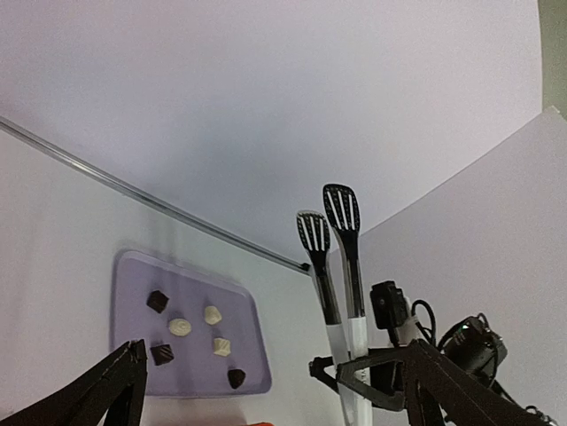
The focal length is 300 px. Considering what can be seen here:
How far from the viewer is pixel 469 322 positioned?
0.966 feet

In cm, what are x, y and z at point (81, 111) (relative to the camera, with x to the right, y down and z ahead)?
(-30.3, -15.1, 39.2)

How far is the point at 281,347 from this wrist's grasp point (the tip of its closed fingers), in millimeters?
568

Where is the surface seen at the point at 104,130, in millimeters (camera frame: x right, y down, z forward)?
(-278, -127, 430)

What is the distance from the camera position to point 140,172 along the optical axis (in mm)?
517

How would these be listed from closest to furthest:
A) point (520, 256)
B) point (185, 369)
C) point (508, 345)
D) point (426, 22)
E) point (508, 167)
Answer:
point (185, 369) < point (426, 22) < point (508, 345) < point (520, 256) < point (508, 167)

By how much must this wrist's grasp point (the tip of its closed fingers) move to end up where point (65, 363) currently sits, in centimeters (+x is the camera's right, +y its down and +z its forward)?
(-23.9, 12.5, 16.2)

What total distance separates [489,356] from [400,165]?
531 mm

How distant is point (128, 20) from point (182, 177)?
306 mm

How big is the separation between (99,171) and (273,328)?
47.2cm

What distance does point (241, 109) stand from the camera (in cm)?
48.2

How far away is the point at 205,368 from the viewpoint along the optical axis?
417mm

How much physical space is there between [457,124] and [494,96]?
0.14 meters

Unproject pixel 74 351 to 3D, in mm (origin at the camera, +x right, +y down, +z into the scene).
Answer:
(-236, 169, 275)

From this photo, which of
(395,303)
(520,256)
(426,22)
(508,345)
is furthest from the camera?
(520,256)

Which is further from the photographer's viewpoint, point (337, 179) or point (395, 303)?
point (337, 179)

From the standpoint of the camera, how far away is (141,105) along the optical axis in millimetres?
421

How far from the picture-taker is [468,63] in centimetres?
49.7

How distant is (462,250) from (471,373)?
0.53m

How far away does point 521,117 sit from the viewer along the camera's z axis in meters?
0.67

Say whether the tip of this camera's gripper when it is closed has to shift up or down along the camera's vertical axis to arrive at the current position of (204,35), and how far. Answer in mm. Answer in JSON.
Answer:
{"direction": "up", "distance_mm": 293}

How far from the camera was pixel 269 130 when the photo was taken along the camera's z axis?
530 mm

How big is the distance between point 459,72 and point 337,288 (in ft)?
2.20

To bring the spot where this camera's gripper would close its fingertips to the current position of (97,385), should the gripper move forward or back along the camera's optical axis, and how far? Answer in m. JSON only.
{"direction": "back", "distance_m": 0.031}

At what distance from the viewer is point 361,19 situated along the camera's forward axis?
398 millimetres

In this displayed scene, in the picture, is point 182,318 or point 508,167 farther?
point 508,167

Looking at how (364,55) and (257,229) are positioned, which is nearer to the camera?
(364,55)
